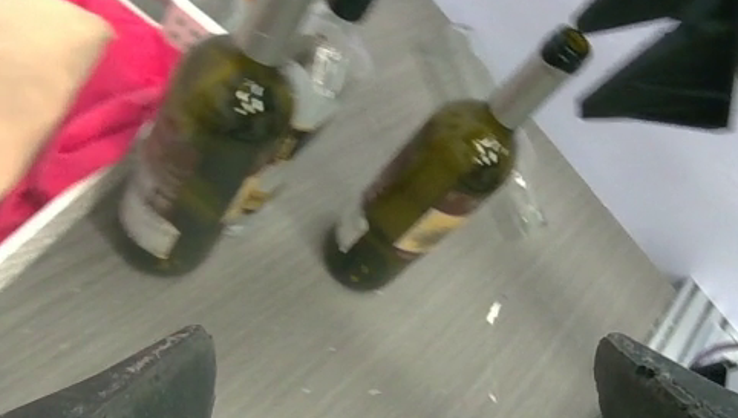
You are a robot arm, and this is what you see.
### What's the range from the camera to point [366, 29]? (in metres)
Approx. 0.790 metres

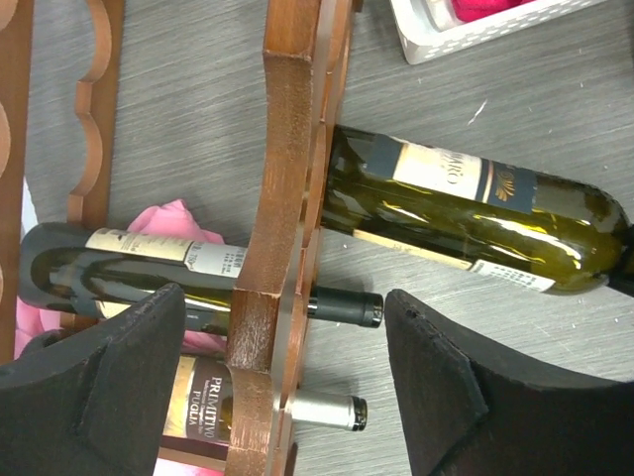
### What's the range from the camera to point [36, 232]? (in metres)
Approx. 0.335 metres

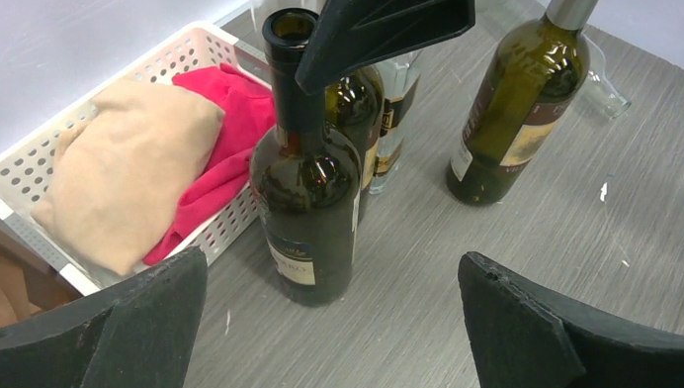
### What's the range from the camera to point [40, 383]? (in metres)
Approx. 0.066 metres

